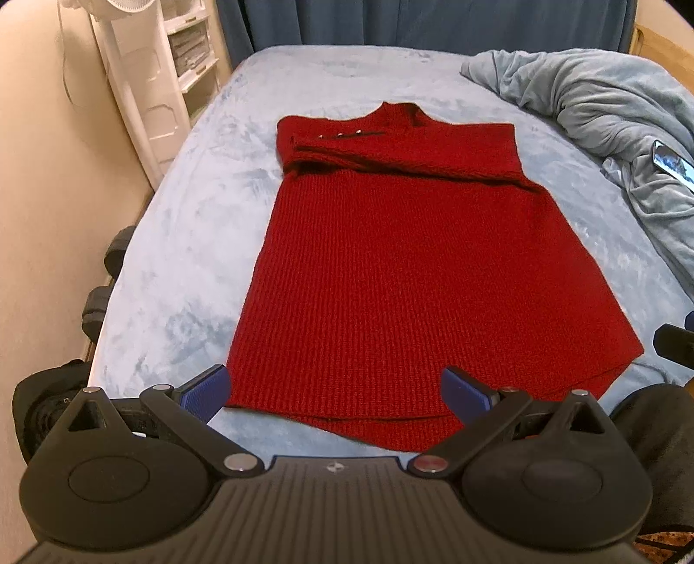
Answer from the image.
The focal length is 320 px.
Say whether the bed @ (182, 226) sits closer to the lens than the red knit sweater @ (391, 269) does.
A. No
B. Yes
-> A
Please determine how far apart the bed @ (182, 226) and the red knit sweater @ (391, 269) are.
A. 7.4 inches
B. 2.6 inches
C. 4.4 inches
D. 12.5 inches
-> D
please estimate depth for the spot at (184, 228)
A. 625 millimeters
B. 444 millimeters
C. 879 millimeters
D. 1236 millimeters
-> B
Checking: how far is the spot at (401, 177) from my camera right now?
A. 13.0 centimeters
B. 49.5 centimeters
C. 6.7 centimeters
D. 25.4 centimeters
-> B
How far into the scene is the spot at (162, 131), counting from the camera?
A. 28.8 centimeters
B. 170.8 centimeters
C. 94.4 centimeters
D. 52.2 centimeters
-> C
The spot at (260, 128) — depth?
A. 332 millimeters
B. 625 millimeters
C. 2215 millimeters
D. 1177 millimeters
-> B
